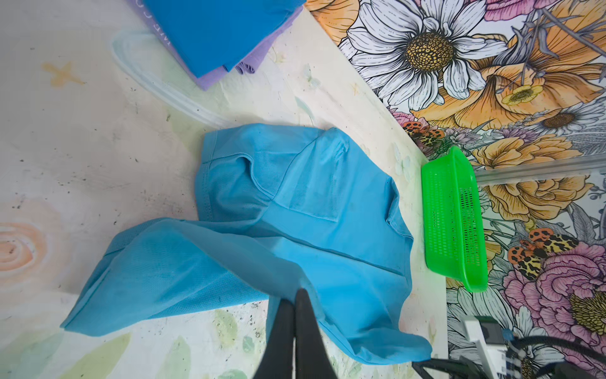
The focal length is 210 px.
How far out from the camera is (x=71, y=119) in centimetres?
17.7

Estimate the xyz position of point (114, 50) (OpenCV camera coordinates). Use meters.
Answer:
(-0.172, -0.118, 0.203)

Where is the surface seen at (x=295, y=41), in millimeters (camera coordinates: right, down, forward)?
(1, -232, 374)

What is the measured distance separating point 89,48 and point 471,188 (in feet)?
3.197

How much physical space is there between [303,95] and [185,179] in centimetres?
23.6

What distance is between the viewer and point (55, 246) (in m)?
0.162

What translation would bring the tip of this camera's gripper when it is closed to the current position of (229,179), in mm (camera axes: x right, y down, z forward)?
(-75, -54, 149)

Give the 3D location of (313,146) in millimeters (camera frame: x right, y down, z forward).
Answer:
(29, -54, 343)

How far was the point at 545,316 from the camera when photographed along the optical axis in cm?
57.8

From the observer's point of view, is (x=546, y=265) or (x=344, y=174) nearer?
(x=344, y=174)

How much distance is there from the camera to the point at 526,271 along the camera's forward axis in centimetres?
63.3

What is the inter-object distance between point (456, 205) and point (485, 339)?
12.37 inches

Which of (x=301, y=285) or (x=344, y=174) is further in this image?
(x=344, y=174)

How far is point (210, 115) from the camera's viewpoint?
25.4 centimetres

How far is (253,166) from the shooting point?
258 mm

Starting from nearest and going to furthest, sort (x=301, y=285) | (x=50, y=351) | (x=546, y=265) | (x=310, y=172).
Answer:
(x=301, y=285)
(x=50, y=351)
(x=310, y=172)
(x=546, y=265)

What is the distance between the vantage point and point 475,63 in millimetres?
463

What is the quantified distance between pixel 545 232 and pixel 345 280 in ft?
2.361

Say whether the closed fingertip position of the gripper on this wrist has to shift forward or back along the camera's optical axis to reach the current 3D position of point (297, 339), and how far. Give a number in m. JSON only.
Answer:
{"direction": "back", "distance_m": 0.027}

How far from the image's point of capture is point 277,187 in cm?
28.4

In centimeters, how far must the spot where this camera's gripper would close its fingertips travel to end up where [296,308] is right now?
1.6

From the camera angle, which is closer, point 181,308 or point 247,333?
point 181,308

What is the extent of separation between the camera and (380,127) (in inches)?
21.35

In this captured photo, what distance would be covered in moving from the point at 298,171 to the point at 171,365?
0.243 m

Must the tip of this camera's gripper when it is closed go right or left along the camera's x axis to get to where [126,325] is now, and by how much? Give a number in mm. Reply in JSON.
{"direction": "left", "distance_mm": 135}

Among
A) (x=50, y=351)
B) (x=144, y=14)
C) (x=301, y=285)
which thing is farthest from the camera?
(x=144, y=14)

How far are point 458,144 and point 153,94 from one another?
823 mm
